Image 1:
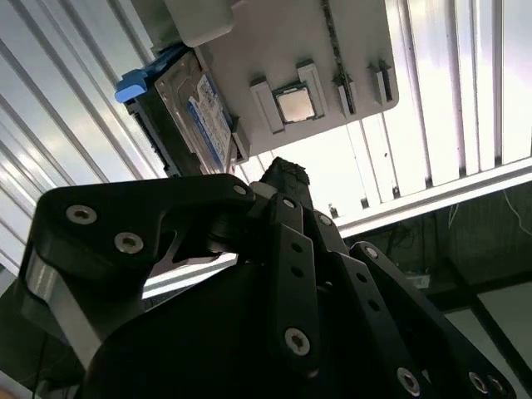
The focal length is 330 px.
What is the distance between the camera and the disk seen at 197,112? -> 9.2 inches
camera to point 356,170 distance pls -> 15.3 inches
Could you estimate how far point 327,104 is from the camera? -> 13.1 inches
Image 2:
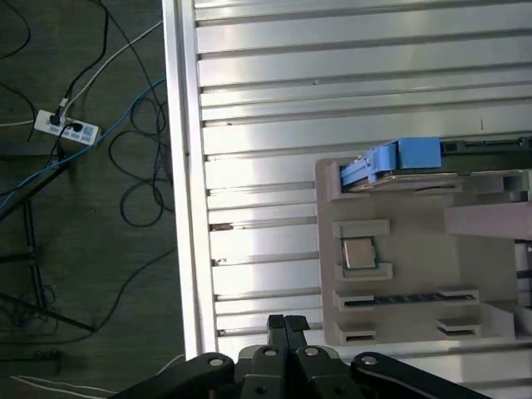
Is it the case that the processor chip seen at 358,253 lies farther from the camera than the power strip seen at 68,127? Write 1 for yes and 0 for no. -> 0
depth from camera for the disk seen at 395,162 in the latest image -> 8.4 inches
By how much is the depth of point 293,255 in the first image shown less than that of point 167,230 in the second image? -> 44.1 inches
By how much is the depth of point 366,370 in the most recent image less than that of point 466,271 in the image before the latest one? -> 62.1 inches
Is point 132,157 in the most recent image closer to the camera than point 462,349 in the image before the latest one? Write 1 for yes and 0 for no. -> 0
